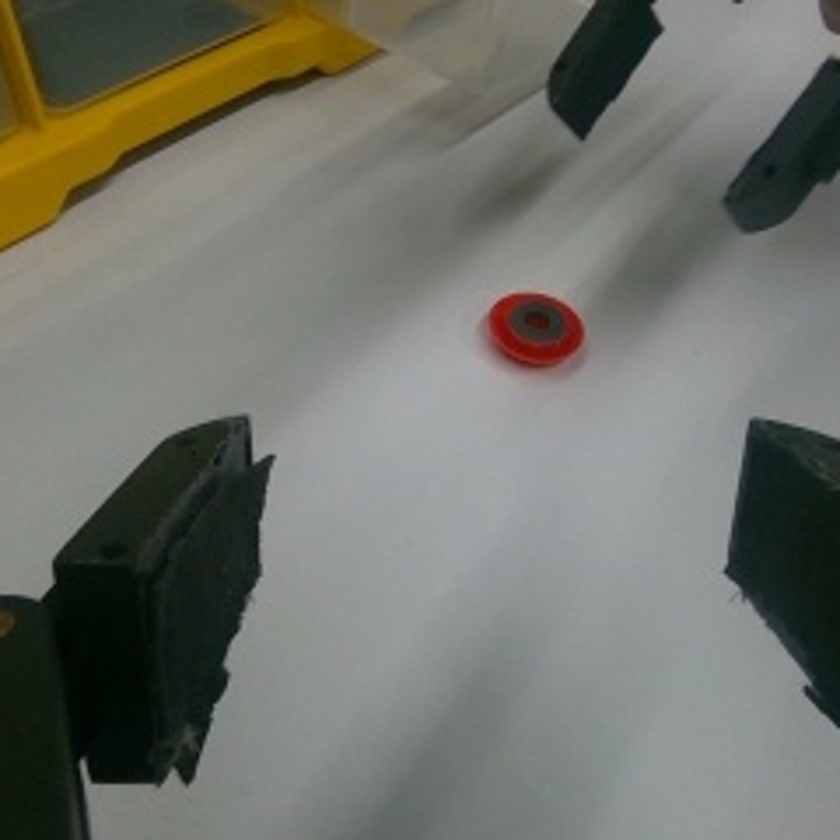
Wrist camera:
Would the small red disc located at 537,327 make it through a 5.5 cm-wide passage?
yes
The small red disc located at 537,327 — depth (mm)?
233 mm
